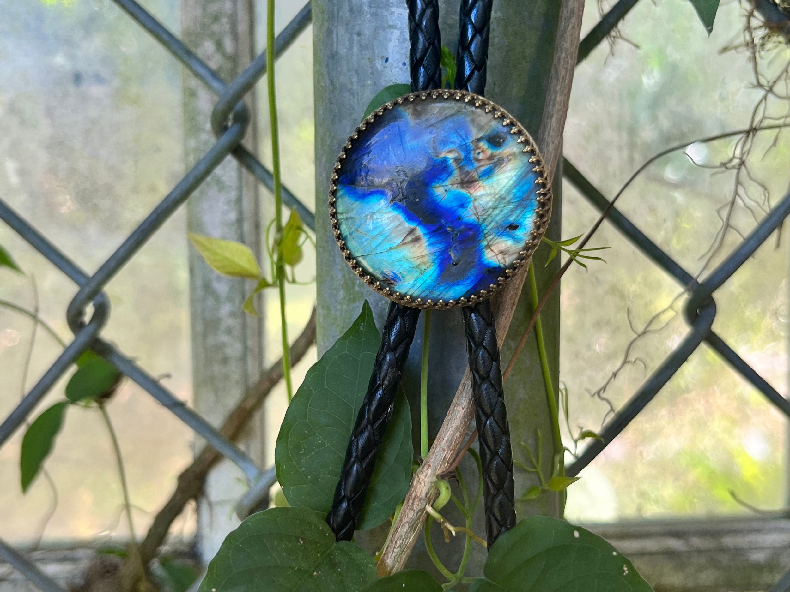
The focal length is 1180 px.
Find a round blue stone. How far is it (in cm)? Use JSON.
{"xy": [439, 198], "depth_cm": 23.9}
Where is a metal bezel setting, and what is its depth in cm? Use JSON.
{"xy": [537, 217], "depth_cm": 23.8}
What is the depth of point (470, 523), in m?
0.26
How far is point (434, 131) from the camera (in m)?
0.24
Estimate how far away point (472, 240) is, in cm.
23.8
